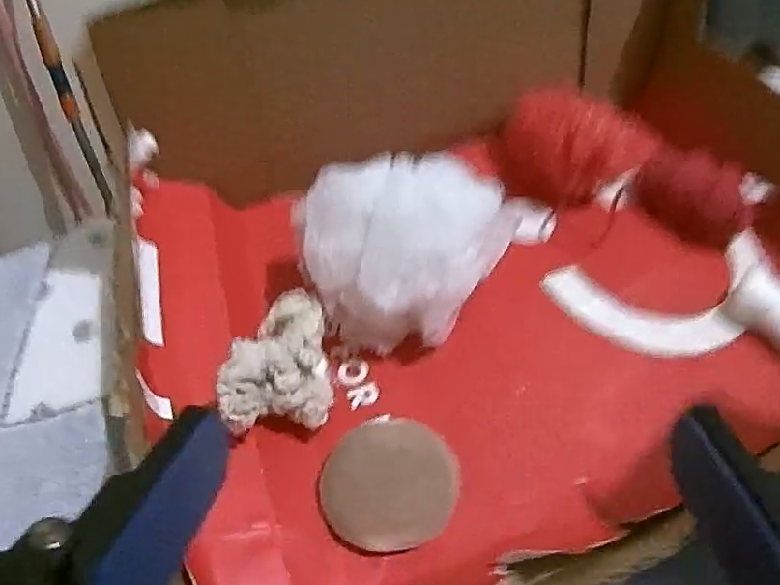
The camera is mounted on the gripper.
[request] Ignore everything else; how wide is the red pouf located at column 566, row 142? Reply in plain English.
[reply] 73 mm, roughly.
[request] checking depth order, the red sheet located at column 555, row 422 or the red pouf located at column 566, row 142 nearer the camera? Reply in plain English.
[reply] The red sheet is in front.
